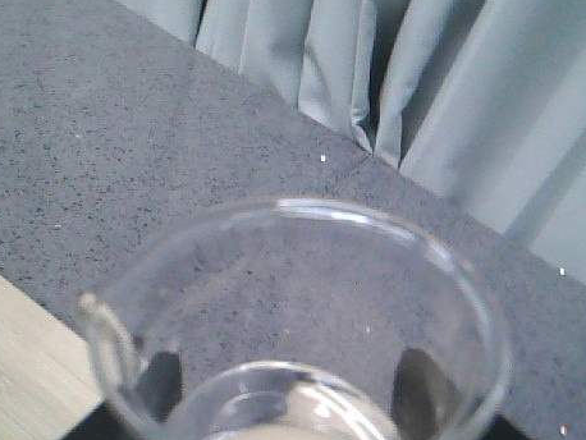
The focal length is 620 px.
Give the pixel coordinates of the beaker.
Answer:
(298, 381)

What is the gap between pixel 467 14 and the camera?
46.5 cm

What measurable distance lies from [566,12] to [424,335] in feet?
1.349

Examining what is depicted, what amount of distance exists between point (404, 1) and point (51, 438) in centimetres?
38.0

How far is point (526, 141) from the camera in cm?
50.2

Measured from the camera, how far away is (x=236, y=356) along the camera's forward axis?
10.8 centimetres

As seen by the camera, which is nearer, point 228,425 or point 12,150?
point 228,425

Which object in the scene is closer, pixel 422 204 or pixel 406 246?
pixel 406 246

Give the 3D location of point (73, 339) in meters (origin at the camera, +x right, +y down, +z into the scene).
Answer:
(-0.102, 0.056, 0.292)

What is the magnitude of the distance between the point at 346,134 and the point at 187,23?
18.8 centimetres

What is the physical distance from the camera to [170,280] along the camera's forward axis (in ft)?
0.386

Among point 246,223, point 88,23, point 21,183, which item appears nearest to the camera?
point 246,223

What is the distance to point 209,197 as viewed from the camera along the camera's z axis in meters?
0.437

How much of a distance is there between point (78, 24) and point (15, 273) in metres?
0.309

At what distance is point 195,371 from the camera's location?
0.104 metres

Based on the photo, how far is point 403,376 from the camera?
10.2 centimetres

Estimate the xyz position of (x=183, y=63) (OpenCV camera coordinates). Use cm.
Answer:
(-9.9, -14.2, 57.0)

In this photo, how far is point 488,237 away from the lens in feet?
1.690
